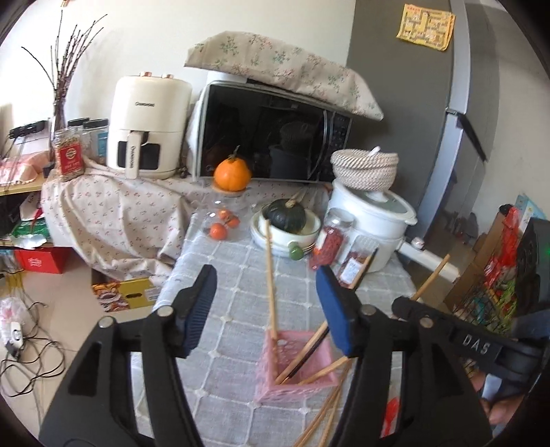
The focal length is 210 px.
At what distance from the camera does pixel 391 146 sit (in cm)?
63.1

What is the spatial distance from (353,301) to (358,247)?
33.2 cm

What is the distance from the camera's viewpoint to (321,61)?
0.441 metres

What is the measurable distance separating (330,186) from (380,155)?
0.352 m

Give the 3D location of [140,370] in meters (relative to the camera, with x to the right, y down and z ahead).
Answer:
(-0.175, 0.215, 0.197)

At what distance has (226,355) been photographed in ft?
0.854

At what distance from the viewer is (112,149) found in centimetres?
44.7

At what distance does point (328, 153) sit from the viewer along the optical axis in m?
0.617

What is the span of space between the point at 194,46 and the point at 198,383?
0.584 meters

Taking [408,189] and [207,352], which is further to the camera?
[408,189]

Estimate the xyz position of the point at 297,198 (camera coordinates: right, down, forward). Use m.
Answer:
(0.105, -0.061, 0.697)

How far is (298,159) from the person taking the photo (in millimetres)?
606

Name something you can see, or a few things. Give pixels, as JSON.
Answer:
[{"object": "wooden chopstick", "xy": [270, 275]}, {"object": "pink basket", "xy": [295, 378]}]

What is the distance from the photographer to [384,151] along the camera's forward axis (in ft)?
2.183

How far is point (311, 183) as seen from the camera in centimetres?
71.0

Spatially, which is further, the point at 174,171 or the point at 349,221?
the point at 174,171

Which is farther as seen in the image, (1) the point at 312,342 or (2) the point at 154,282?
(2) the point at 154,282

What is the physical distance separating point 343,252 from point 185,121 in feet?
1.805
